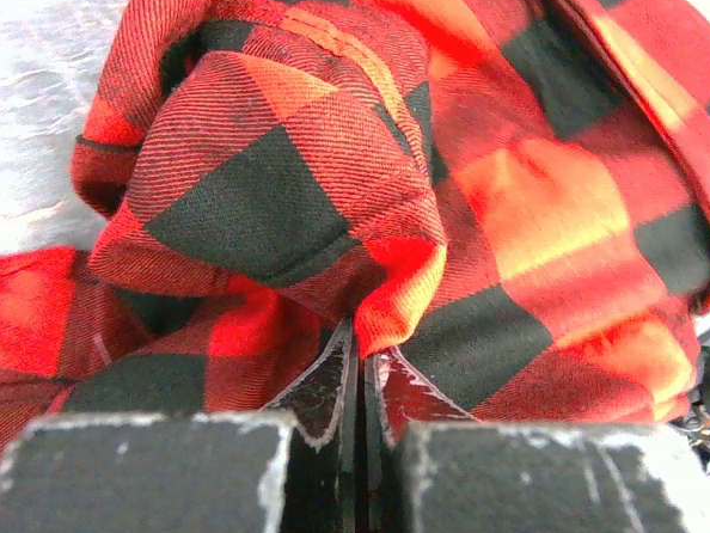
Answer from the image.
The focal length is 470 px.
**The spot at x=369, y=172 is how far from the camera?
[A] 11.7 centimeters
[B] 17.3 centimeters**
[A]

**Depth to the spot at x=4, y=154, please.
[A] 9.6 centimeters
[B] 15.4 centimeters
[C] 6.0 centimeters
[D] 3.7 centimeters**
[B]

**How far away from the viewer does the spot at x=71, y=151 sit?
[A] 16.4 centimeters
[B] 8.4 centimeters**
[A]

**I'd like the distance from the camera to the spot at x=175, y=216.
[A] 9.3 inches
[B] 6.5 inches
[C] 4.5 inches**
[C]

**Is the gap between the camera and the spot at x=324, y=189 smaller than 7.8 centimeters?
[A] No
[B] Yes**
[A]

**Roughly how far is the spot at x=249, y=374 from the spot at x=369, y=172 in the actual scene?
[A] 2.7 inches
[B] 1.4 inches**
[A]

